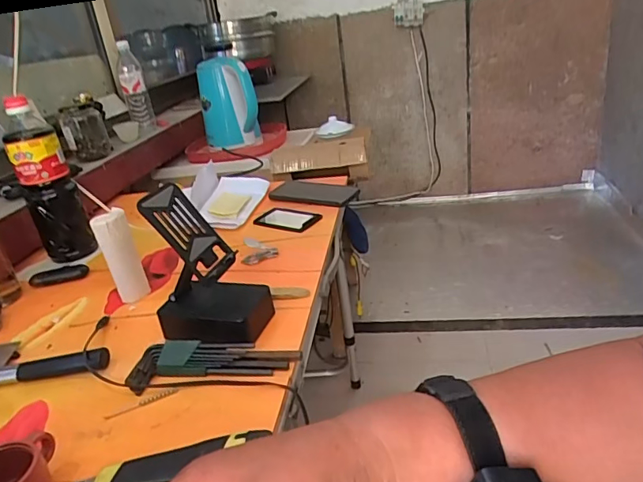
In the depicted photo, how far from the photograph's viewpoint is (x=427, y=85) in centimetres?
180.6

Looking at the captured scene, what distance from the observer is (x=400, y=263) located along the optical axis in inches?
69.19

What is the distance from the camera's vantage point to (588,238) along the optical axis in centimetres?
163.3

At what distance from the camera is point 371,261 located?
181.9cm

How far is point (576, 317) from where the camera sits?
1.331m

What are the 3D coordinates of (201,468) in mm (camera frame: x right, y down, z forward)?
(-57, 108, 234)

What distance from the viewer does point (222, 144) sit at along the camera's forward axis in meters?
1.444

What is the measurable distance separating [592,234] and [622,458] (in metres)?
1.574

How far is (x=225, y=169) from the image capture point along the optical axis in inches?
51.05

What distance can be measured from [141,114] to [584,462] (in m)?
1.297

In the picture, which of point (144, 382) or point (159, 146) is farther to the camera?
point (159, 146)

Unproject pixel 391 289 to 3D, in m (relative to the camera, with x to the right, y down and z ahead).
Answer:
(0.231, 0.161, 1.629)

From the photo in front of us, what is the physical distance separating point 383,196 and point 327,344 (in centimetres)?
101.1

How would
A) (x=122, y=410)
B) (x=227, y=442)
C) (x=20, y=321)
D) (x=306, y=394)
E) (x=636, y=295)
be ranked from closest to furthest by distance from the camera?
(x=227, y=442) → (x=122, y=410) → (x=20, y=321) → (x=306, y=394) → (x=636, y=295)

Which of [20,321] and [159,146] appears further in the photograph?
[159,146]

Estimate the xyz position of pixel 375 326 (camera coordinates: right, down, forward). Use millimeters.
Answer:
(159, 252, 1451)

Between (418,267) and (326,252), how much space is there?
1024 mm

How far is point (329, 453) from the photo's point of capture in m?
0.235

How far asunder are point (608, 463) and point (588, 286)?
4.424 ft

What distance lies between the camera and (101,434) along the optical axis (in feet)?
1.516

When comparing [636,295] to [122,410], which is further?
[636,295]

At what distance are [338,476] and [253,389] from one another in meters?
0.264

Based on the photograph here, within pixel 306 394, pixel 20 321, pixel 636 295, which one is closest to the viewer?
pixel 20 321
